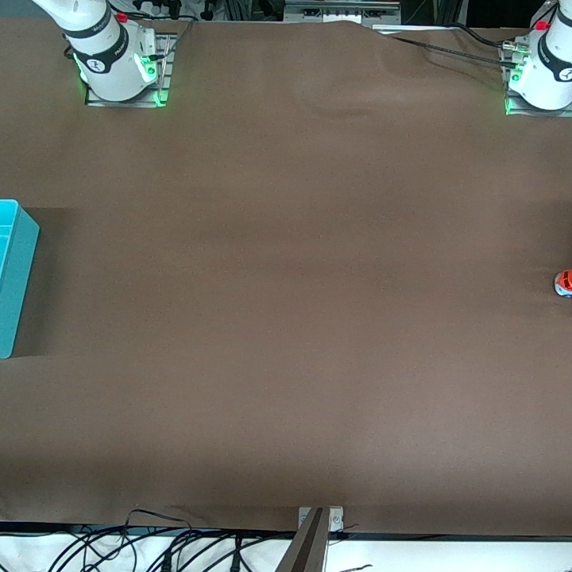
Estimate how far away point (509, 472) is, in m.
0.984
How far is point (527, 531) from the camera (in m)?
0.953
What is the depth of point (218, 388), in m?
1.036
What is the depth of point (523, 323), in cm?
107.9
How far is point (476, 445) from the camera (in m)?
1.001
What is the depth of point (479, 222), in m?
1.151
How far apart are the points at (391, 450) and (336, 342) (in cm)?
23.5
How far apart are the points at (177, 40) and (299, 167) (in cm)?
47.8
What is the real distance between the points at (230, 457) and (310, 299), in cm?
35.0
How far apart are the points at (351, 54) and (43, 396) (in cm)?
103.2
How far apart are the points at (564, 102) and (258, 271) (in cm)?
82.6
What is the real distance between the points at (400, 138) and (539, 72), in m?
0.340
